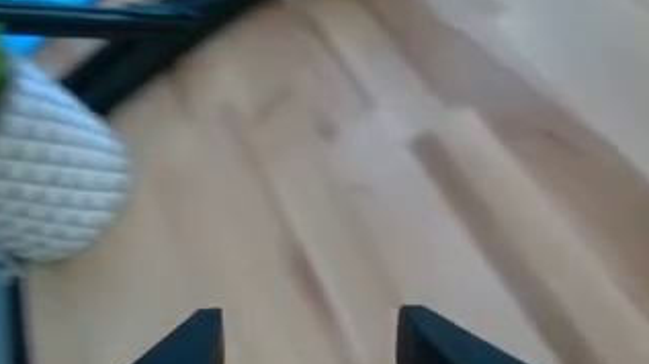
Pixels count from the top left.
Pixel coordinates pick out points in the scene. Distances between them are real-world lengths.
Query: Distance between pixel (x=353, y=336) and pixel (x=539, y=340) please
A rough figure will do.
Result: About 10 cm.
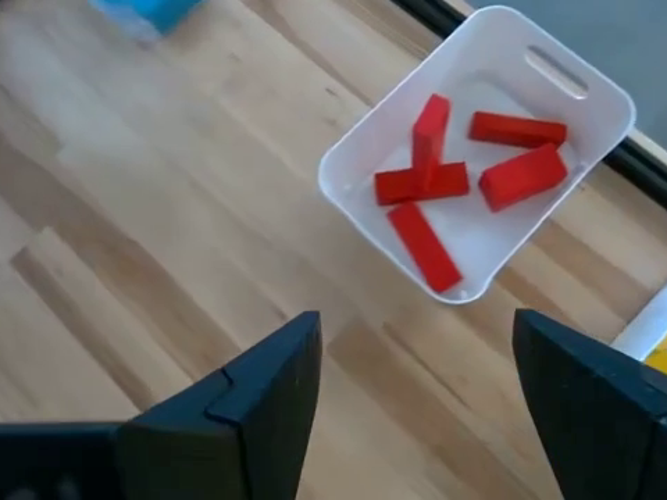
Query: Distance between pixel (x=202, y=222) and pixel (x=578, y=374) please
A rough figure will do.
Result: About 36 cm.
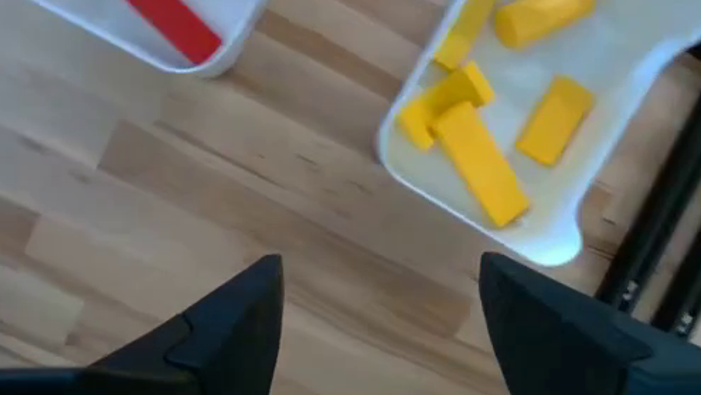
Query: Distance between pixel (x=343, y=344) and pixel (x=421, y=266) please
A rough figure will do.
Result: About 8 cm.
